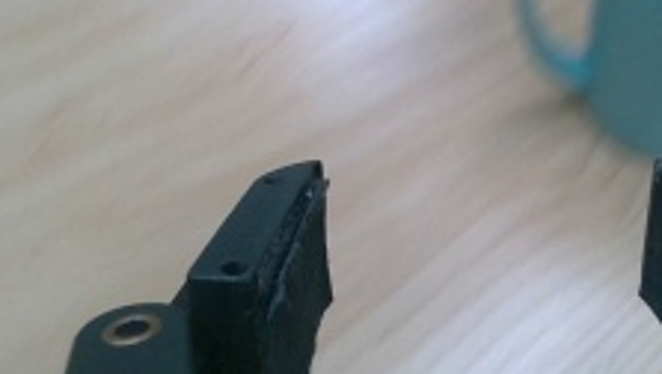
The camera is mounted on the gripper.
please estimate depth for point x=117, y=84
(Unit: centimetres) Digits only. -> 31.8
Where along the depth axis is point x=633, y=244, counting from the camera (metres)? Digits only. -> 0.234
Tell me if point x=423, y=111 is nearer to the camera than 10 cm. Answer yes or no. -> No
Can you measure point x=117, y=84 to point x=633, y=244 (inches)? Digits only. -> 9.5
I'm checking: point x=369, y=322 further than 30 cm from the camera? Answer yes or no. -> No
